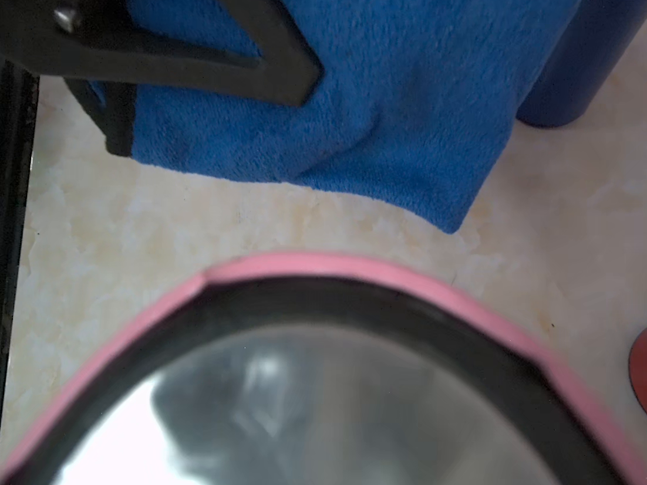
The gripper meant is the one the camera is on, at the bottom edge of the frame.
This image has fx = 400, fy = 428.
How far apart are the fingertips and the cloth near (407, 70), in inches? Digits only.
4.2
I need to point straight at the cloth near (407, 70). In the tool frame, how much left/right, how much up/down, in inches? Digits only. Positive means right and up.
[0.7, 3.2]
